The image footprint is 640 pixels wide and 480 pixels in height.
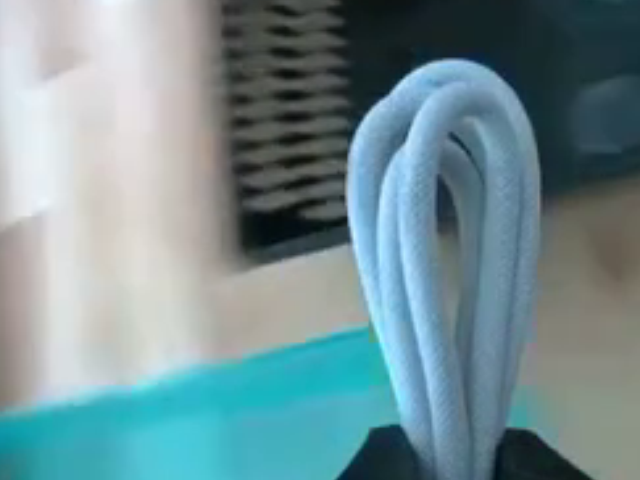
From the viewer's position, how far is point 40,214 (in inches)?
14.06

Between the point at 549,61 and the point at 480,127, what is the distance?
0.470 ft

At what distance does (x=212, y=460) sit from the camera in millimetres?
288

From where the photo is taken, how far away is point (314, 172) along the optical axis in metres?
0.256

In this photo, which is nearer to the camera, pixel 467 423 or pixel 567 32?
pixel 467 423

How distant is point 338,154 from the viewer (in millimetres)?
265

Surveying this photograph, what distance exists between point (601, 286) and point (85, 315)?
20.1 cm

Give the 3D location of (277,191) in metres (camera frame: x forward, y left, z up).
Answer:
(0.245, 0.011, 0.013)

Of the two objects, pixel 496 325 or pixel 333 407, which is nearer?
pixel 496 325

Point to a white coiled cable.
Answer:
(443,233)

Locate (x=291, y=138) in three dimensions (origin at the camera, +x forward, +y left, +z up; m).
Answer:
(0.255, 0.008, 0.029)

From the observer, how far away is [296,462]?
0.882ft

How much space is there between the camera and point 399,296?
0.101 meters

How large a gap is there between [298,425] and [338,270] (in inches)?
2.02

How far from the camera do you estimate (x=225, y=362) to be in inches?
11.44

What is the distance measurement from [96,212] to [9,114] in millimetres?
74

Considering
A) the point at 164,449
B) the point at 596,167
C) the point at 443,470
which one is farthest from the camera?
the point at 164,449

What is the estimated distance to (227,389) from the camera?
0.945 ft
